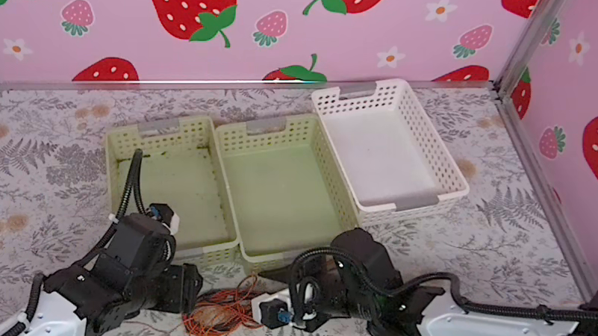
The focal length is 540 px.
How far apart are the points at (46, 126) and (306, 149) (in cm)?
55.1
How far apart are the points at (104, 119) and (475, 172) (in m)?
0.774
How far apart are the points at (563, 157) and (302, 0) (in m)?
0.601
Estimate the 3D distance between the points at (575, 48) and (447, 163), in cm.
33.4
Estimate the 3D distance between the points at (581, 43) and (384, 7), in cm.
36.5
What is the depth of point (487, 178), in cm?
107.9
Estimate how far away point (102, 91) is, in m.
1.234
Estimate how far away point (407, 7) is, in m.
1.121
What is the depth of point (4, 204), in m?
1.034
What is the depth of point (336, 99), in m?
1.135
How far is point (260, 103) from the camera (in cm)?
121.1
